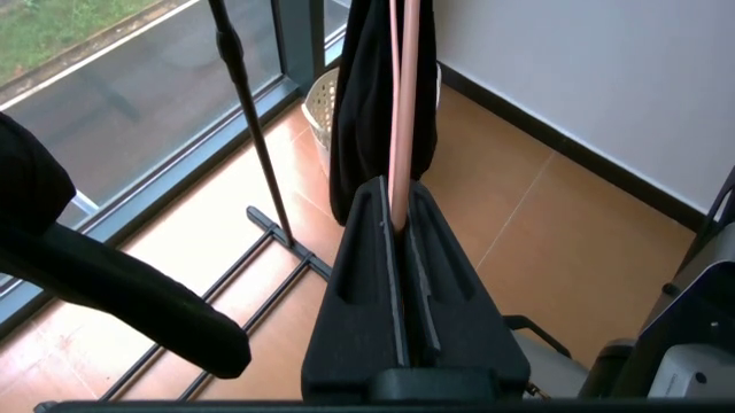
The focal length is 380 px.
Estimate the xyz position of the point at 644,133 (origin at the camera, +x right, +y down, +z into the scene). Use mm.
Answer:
(941, -245, 1239)

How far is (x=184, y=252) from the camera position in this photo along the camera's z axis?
122.7cm

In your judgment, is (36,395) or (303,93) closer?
(36,395)

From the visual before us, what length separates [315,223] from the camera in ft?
4.329

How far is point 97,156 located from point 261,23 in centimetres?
67.3

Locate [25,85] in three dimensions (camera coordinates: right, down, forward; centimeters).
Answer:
(-78.5, -28.2, 86.1)

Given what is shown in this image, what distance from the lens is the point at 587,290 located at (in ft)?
4.082

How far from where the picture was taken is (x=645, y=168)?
131.9 centimetres

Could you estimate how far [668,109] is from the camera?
1144 mm

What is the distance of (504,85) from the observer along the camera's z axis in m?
1.467

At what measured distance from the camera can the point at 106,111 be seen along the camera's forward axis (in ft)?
3.425

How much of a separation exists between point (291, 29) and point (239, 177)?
0.547m

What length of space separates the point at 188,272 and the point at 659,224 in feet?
5.511

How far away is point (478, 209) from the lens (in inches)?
53.79

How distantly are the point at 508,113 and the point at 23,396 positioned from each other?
1.858 metres

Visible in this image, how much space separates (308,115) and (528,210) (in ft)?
2.834

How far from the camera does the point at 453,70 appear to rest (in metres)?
1.560

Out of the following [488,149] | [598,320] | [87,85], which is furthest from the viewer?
[488,149]

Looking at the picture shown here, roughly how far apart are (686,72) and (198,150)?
1.552m

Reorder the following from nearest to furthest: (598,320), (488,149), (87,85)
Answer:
(87,85)
(598,320)
(488,149)

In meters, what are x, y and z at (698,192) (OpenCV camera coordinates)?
(1.143, -0.049, 1.261)

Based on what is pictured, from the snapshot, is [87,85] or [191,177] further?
[191,177]
